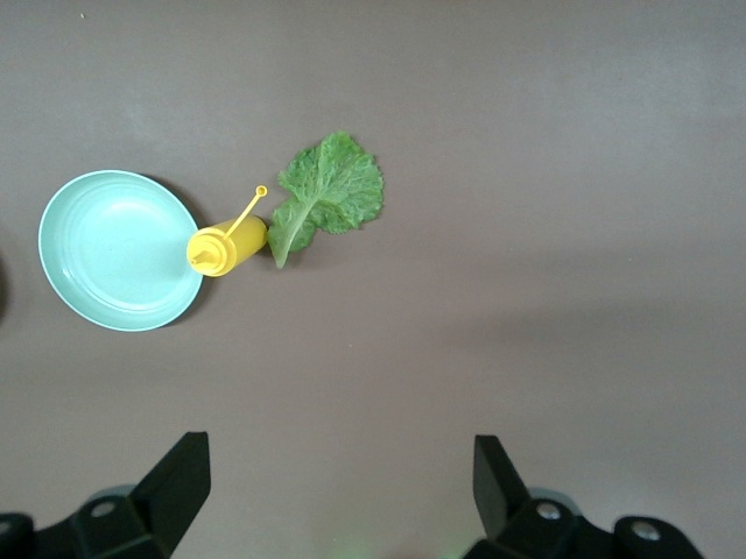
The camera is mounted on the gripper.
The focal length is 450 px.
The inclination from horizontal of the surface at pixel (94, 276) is 5 deg.
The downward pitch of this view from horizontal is 76 deg.
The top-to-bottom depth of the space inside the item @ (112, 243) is 2.1 cm.
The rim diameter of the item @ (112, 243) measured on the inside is 18.7 cm.
